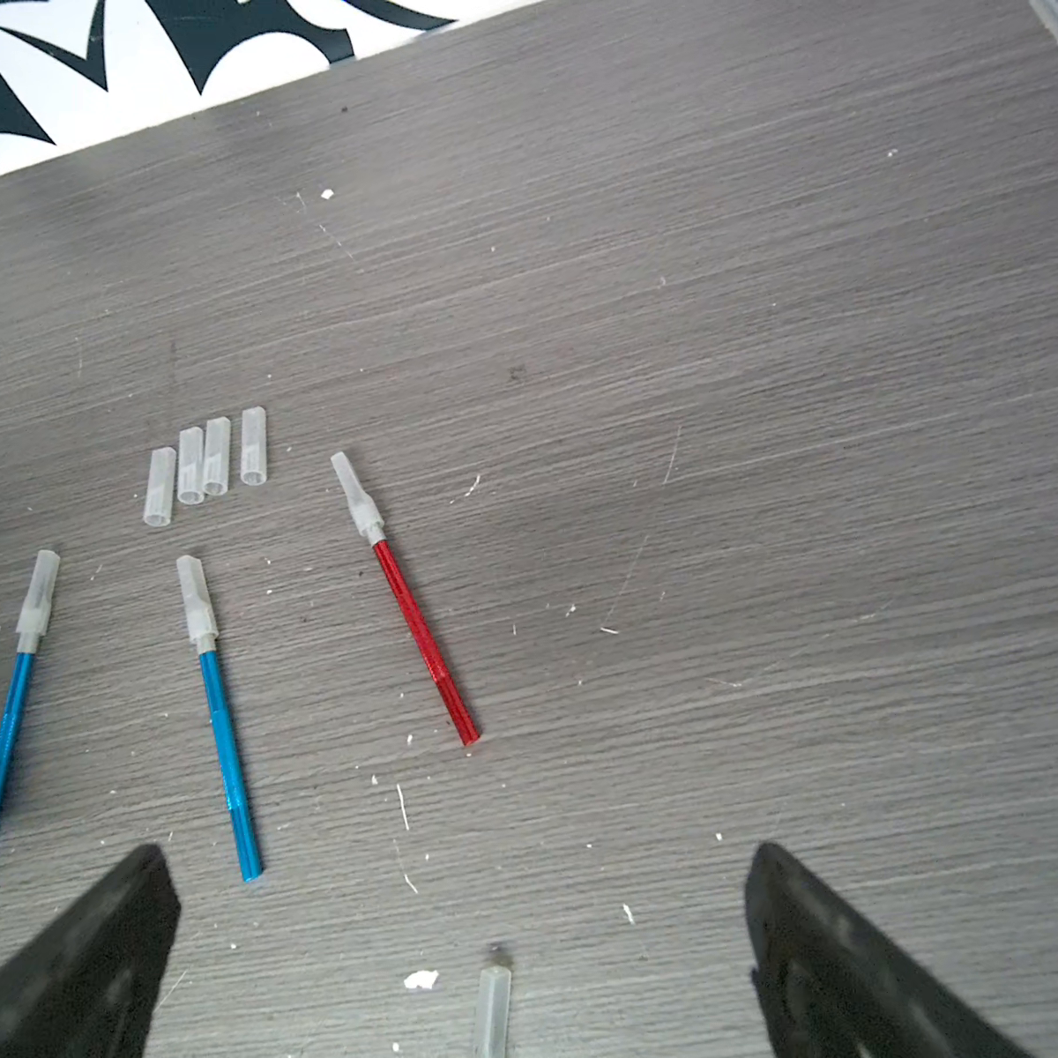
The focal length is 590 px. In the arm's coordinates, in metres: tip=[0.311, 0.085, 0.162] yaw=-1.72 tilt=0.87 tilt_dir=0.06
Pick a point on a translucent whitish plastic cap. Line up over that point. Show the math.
Translucent whitish plastic cap: pixel (160, 482)
Where the gripper would land: (561, 821)
Error right in the image ≈ -0.205 m
Error up in the image ≈ 0.150 m
Image right, in the arm's axes = (cos(yaw), sin(yaw)) = (cos(-1.72), sin(-1.72)) = (-0.149, -0.989)
Image up, in the arm's axes = (-sin(yaw), cos(yaw)) = (0.989, -0.149)
Move = error right · image right + error up · image up = -0.205 · (-0.149, -0.989) + 0.150 · (0.989, -0.149) = (0.179, 0.180) m
Goal = tip + move = (0.311, 0.085) + (0.179, 0.180) = (0.490, 0.265) m
Length of the move = √(0.179² + 0.180²) = 0.254 m
Lined up already (within 0.02 m)? 0.254 ≥ 0.02, so no
